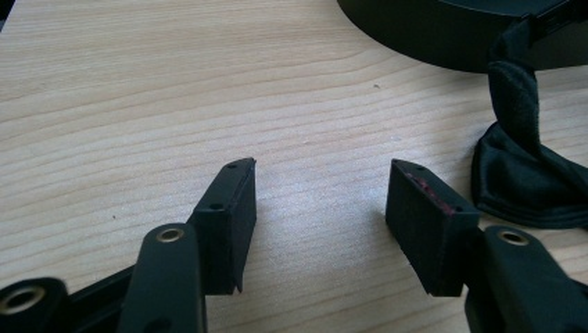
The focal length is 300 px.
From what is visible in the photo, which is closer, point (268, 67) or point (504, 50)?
point (504, 50)

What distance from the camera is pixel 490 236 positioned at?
2.48 inches

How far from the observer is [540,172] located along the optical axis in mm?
107

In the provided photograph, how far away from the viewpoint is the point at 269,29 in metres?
0.162

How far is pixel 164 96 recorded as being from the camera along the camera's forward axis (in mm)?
136

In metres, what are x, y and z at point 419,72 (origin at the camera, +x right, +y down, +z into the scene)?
(0.062, -0.045, 0.146)

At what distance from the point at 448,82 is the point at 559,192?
0.065 metres

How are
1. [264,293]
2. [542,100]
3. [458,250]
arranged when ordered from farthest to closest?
[542,100], [264,293], [458,250]

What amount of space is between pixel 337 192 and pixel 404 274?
0.035 meters

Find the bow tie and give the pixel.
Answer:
(527, 182)

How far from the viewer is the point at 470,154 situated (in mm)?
121

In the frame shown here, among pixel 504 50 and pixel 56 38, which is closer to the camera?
pixel 504 50

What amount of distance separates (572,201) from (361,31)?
0.119 m

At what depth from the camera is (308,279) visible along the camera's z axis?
0.316 ft

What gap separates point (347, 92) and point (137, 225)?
10.2 centimetres

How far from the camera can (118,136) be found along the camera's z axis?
0.125 meters

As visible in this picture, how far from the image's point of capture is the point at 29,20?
0.165m

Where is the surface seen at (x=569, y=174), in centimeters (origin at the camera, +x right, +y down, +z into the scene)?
(9.4, 0.3, 10.2)
